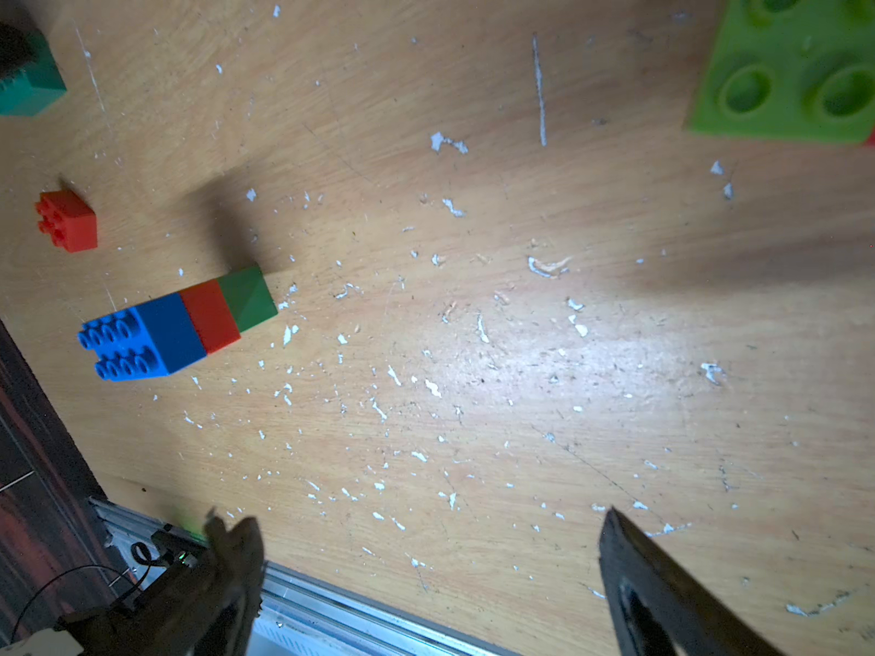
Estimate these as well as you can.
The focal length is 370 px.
> If I'm facing the camera, should I look to my right or left of the part-built carrot to find the loose small red brick located at <66, 218>?
Right
> Comparing closeness to the camera, which of these claims is accurate: the loose small red brick located at <66, 218> is nearer or the part-built carrot is nearer?
The part-built carrot is nearer
> If the true camera distance of the loose small red brick located at <66, 218> were mistakenly recorded as the distance of the part-built carrot, would the recorded value for the part-built carrot be too high or too low?
Too high
> Moving a pointer rightward across the image, is the part-built carrot reached after the loose small red brick located at <66, 218>?
Yes
